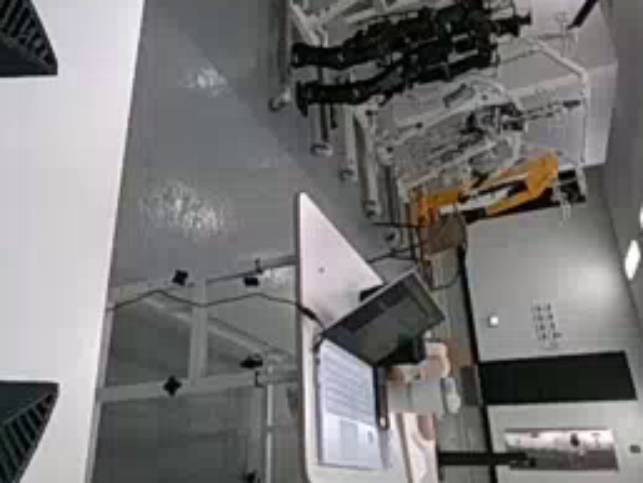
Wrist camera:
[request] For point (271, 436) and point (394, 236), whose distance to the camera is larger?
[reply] point (394, 236)
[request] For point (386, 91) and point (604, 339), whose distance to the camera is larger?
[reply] point (604, 339)
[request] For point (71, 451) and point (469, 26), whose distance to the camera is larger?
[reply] point (469, 26)
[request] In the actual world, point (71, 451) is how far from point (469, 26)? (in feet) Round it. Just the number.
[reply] 10
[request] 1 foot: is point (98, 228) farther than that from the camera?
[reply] Yes
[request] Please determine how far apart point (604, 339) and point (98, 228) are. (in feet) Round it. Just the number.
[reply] 32
